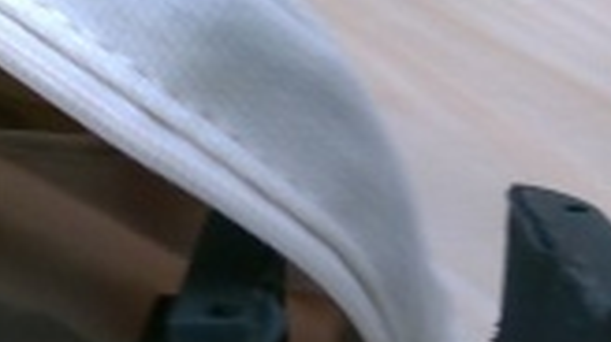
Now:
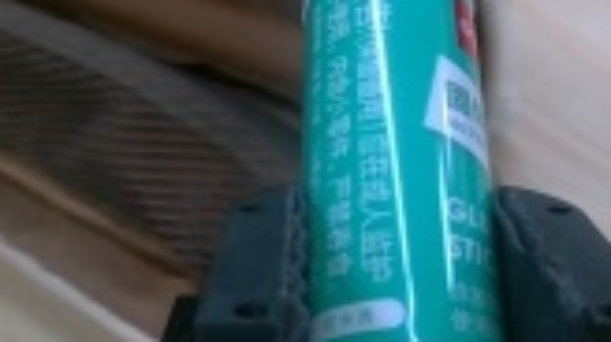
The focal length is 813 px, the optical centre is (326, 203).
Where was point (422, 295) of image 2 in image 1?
out of view
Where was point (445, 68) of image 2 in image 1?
out of view
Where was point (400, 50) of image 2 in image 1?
out of view
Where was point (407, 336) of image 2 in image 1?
out of view
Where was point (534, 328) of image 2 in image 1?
on the gripper
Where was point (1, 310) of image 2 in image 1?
out of view
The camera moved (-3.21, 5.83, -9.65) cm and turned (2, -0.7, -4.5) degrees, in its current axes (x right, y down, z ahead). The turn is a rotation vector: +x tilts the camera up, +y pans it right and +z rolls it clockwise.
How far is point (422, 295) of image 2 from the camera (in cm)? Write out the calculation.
In image 1: out of view, so can't triangulate
Depth ≈ 8.8 cm
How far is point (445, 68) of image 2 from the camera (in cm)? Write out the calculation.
In image 1: out of view, so can't triangulate
Depth ≈ 11.3 cm
